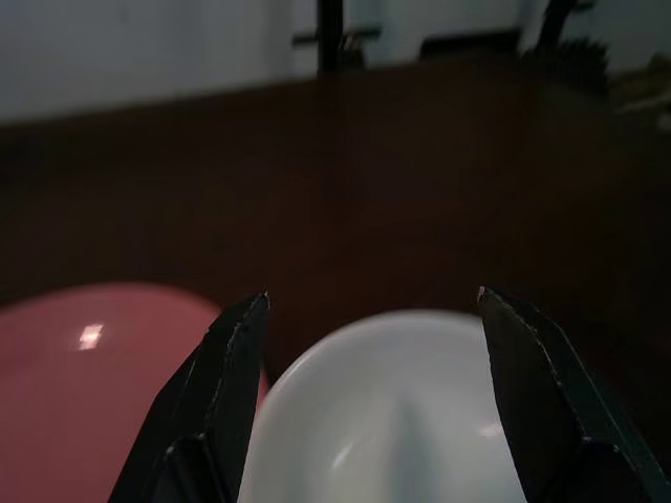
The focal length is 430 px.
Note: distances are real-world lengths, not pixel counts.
1. How long would a straight line from the point at (x=606, y=420) to the point at (x=405, y=386) be? A rough figure will do.
6 inches
2. what is distance of the point at (x=425, y=422) to the camera
A rough figure will do.
8 inches
3. So which is further, the point at (x=526, y=401) or the point at (x=338, y=341)?
the point at (x=338, y=341)
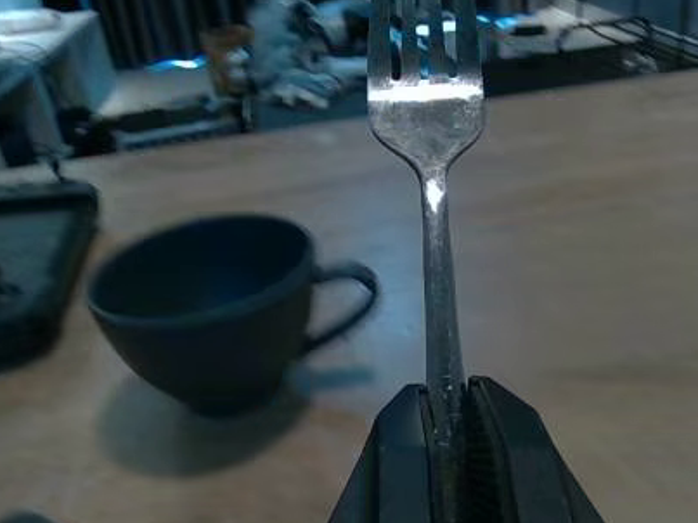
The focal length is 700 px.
4. How long would a straight line from the point at (x=582, y=508) to the point at (x=63, y=324) be? A rough figure will do.
16 inches
5. what is distance of the point at (x=63, y=324) to the camera
A rough figure will do.
17 inches
6. So which is further, the point at (x=42, y=490) or the point at (x=418, y=63)?
the point at (x=42, y=490)
